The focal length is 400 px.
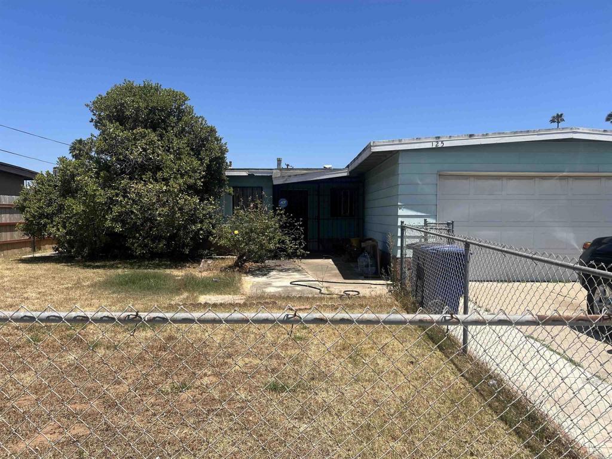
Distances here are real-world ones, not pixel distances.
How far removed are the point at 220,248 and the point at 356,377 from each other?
9917 mm

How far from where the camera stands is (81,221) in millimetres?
11062

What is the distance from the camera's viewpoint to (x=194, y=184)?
11273mm

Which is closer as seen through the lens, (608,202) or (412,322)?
(412,322)

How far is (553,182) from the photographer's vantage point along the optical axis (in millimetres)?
8922

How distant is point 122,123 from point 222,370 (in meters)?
9.96

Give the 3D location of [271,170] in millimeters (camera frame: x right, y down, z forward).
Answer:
(-1192, -2028, 13727)

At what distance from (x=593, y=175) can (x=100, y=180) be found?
475 inches

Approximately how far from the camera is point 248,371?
400 cm

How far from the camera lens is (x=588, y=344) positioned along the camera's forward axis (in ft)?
15.4

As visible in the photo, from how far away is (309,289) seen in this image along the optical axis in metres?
8.05

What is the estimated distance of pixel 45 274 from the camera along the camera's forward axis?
9.48 meters

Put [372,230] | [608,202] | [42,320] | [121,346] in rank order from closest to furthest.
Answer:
[42,320] → [121,346] → [608,202] → [372,230]

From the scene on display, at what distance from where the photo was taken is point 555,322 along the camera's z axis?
2.01m

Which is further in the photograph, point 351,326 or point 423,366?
point 351,326

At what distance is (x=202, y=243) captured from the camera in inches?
518

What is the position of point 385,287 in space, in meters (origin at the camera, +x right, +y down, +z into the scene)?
(1.63, 1.20, 8.30)

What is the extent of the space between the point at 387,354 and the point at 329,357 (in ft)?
2.11

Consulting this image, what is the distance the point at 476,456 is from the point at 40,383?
3.71 metres

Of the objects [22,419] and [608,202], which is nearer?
[22,419]

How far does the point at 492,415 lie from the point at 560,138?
7.39 meters

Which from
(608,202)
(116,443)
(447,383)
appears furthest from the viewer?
(608,202)

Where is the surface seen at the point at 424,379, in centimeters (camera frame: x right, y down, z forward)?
(113, 143, 384)
